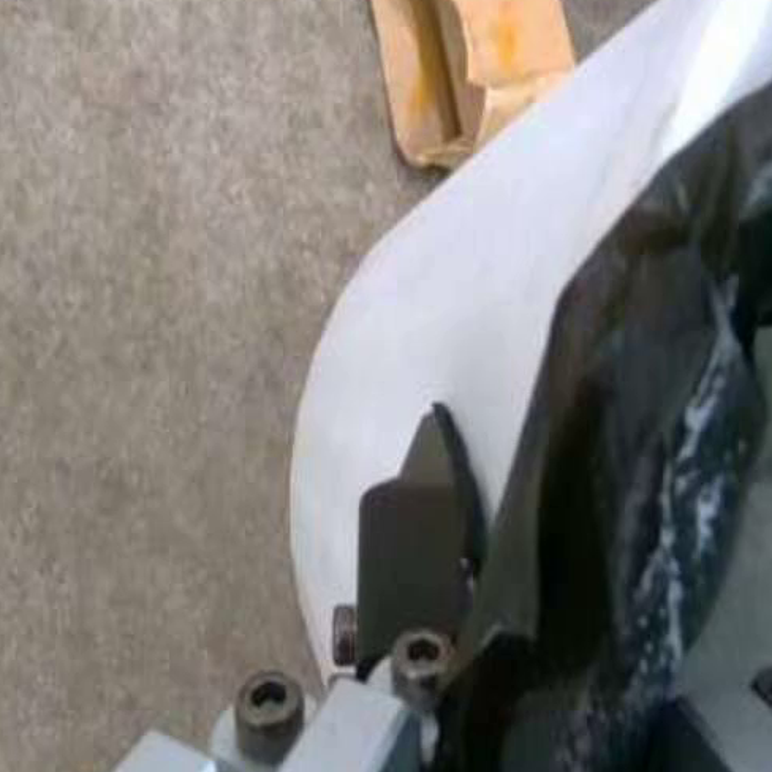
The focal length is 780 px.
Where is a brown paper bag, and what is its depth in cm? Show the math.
Pixel: (470, 29)
Opposite edges: (377, 42), (563, 9)
Apparent size = √((563 − 377)² + (42 − 9)²) = 189 px
Real size ≈ 12.1 cm
Depth = focal length × real size ÷ apparent size = 780 × 12.1 ÷ 189 = 49.9 cm
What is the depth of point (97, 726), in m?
0.323
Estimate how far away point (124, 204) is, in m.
0.383
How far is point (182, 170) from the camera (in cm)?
40.7
